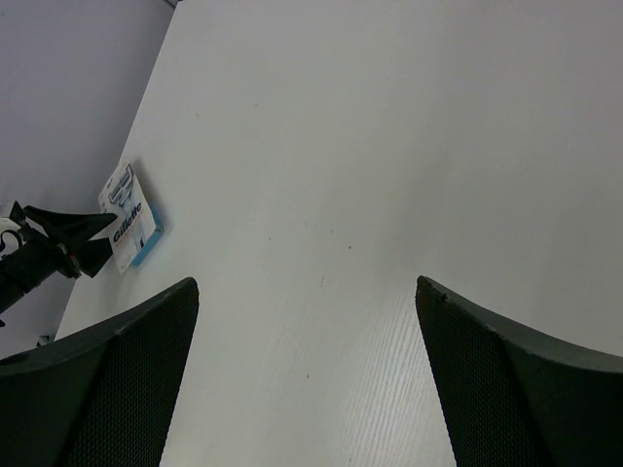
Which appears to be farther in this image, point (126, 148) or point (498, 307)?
point (126, 148)

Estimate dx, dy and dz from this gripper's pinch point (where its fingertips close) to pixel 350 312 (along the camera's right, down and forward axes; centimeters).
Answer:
(4.2, 5.6, 22.3)

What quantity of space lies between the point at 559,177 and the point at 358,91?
22.6 centimetres

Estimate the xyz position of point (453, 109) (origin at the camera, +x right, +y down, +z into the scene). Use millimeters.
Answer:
(137, -119, 360)

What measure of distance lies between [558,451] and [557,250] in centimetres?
26.3

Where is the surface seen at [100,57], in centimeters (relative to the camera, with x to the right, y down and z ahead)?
(-39.0, -33.0, 70.1)

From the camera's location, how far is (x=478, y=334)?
95 mm

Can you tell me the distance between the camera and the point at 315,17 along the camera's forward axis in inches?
19.60

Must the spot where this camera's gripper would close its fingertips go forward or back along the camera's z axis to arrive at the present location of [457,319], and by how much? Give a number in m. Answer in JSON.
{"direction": "back", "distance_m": 0.040}

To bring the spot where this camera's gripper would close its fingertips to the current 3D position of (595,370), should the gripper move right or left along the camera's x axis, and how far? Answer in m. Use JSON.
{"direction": "right", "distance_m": 0.049}

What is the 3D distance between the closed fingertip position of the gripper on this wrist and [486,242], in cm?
22.5

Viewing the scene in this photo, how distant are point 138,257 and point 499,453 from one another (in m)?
0.582

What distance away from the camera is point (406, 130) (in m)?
0.384

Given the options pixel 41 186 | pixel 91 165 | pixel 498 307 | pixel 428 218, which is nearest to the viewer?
pixel 498 307

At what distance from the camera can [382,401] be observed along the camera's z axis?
1.100 ft

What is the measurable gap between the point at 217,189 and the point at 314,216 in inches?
6.96

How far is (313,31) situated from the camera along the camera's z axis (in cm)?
49.4

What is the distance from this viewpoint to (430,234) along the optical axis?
0.345m

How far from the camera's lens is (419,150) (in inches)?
14.57

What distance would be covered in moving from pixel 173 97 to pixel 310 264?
16.99 inches

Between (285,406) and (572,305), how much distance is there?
0.275m

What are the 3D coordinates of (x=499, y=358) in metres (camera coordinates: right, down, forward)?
(0.043, 0.028, 0.085)

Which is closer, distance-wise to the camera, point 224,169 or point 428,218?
point 428,218

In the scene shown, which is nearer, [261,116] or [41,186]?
[261,116]

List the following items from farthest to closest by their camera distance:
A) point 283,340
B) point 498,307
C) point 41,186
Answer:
1. point 41,186
2. point 283,340
3. point 498,307

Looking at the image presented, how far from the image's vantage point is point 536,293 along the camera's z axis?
28.8 cm

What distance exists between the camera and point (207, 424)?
1.453 feet
